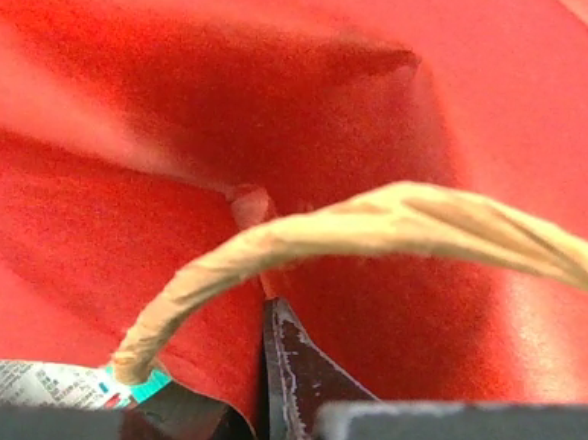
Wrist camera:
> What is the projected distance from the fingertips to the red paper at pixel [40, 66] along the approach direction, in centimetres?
4.1 centimetres
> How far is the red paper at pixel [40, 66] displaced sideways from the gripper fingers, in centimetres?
5.5 centimetres to the left
